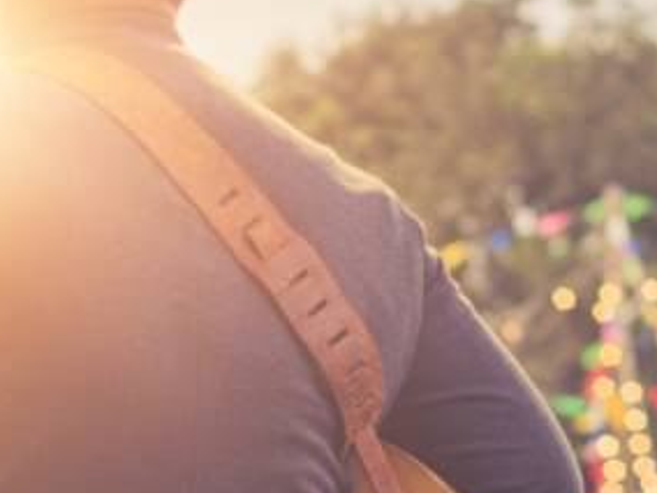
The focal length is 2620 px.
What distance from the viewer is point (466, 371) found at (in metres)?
2.42

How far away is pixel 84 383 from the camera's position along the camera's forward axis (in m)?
1.98

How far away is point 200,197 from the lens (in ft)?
6.92

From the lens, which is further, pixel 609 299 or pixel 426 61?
pixel 426 61

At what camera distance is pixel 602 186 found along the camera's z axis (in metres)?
38.7

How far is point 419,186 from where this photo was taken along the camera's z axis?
37962mm

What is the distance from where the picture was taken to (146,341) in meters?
2.01

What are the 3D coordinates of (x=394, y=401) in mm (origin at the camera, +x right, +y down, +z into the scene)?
(60, 141, 2382)

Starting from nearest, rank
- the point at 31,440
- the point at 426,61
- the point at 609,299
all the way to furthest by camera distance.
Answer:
the point at 31,440 < the point at 609,299 < the point at 426,61

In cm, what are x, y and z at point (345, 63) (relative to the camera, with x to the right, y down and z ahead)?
(26, -278, 3989)

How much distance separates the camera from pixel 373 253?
2.26 m

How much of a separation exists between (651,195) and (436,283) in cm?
3710

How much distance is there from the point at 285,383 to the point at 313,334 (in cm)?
5

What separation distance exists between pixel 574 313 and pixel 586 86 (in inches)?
137

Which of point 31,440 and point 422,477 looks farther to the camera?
point 422,477

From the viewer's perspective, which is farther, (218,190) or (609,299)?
(609,299)

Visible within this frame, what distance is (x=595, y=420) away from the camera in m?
32.8

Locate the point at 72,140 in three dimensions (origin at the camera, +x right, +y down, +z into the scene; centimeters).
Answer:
(-20, -9, 209)

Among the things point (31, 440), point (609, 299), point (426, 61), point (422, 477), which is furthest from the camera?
point (426, 61)

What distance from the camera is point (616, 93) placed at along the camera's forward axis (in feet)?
130

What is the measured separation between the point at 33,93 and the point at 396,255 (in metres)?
0.38

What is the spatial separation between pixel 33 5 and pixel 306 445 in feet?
1.56

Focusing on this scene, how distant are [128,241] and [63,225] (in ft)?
0.18
